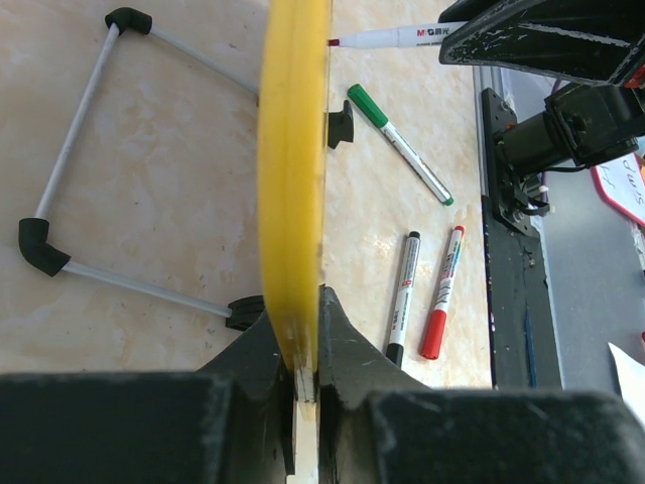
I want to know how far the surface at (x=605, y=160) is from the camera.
45.2 centimetres
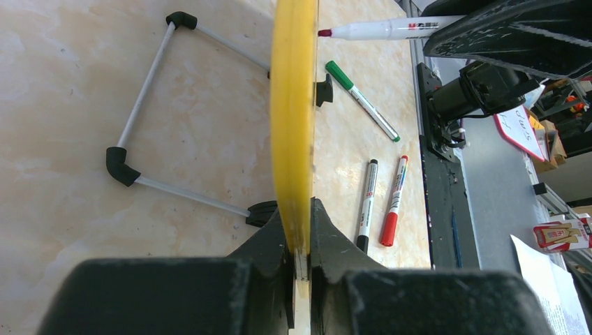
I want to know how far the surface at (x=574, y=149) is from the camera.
263.3 centimetres
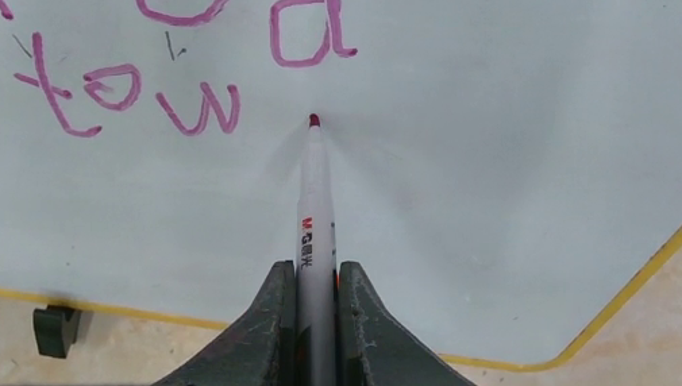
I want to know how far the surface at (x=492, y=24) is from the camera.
15.9 centimetres
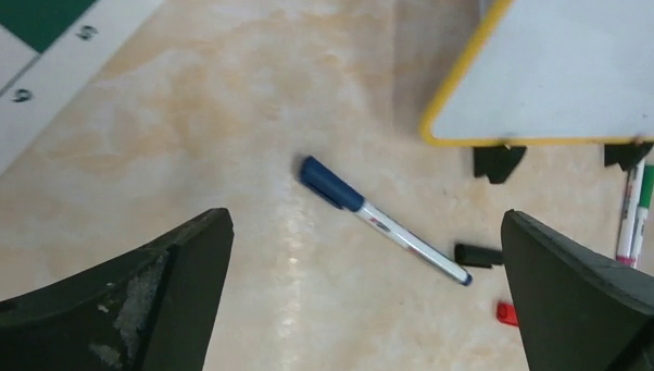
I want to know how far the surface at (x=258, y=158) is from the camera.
24.6 centimetres
